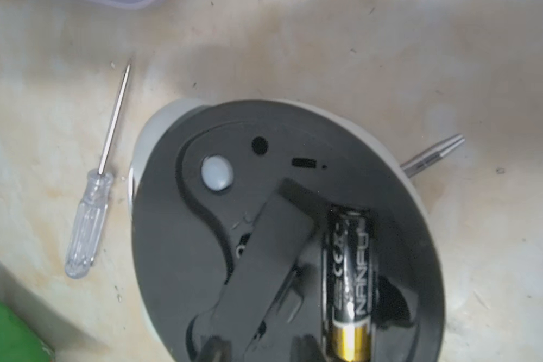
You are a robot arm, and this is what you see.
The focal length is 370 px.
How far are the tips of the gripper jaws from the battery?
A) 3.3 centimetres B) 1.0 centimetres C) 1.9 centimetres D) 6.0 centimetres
A)
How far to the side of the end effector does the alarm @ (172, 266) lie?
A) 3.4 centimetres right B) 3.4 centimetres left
B)
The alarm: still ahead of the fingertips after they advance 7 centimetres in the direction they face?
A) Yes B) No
B)
